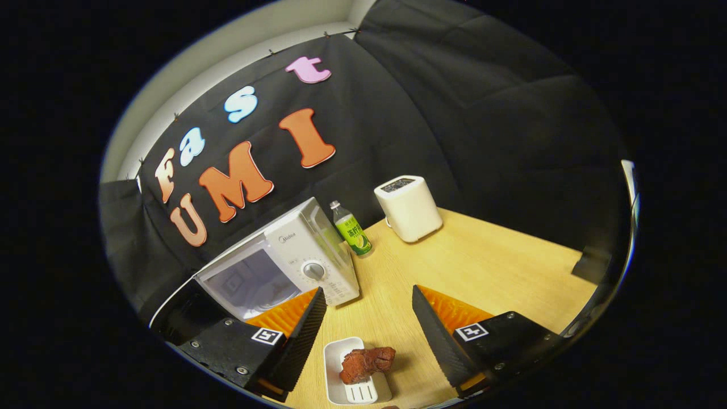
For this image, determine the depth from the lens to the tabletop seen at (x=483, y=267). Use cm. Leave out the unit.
30.0
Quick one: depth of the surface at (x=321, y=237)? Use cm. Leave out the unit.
36.7
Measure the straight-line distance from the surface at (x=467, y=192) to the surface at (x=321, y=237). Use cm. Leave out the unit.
80.7
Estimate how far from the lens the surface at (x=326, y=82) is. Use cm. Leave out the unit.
67.9
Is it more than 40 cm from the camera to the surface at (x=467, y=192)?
Yes.
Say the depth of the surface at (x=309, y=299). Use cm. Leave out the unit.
12.1
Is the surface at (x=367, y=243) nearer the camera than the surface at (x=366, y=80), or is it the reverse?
surface at (x=367, y=243)
